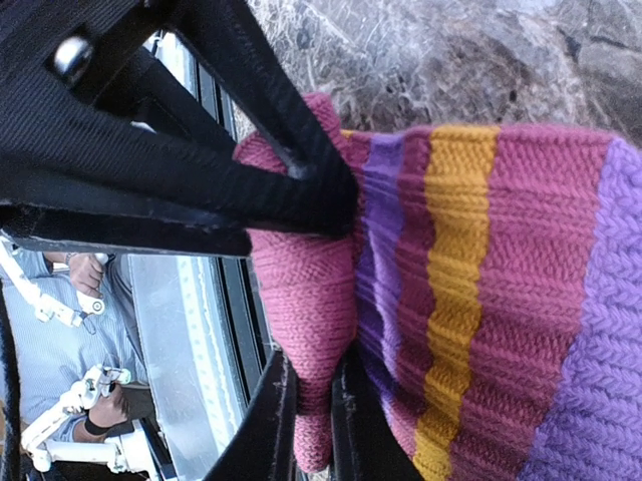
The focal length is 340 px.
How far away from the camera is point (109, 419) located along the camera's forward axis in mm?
716

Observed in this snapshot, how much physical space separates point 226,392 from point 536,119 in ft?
0.64

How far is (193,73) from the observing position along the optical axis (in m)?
0.21

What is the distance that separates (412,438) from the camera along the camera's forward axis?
0.07 m

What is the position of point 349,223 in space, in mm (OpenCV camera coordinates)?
(9, -4, 76)

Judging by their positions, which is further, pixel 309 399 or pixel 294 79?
pixel 294 79

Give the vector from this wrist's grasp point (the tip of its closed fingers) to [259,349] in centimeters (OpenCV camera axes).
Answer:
(-2.5, 1.9, 7.0)

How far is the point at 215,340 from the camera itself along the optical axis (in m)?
0.19

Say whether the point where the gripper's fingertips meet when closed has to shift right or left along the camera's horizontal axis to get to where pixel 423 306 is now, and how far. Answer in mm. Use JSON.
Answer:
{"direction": "right", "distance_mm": 21}

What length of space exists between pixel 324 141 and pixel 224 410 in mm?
187

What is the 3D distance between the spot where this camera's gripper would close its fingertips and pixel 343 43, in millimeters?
90

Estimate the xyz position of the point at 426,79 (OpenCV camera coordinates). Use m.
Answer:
(0.027, -0.037, 0.070)

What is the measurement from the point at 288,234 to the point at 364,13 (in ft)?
0.22

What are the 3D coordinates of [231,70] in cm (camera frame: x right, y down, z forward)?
(-1.5, -3.3, 5.9)

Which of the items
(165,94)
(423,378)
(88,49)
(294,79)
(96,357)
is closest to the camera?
(88,49)

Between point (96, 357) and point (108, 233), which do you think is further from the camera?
point (96, 357)

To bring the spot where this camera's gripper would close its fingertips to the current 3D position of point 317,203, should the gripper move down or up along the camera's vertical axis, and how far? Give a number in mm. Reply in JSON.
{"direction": "up", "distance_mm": 37}

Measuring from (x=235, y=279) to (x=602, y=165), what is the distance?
15.3 cm

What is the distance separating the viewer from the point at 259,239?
0.253ft

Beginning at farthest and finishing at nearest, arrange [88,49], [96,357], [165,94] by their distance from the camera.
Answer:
1. [96,357]
2. [165,94]
3. [88,49]

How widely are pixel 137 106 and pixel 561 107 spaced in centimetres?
10.2

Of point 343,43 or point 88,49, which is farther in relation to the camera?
point 343,43

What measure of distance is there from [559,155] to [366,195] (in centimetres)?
4.4

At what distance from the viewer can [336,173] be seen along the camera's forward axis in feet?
0.23

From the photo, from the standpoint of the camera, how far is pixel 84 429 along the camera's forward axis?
67.8 cm

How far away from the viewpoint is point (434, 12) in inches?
2.55

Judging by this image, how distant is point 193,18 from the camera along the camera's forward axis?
5.4 cm
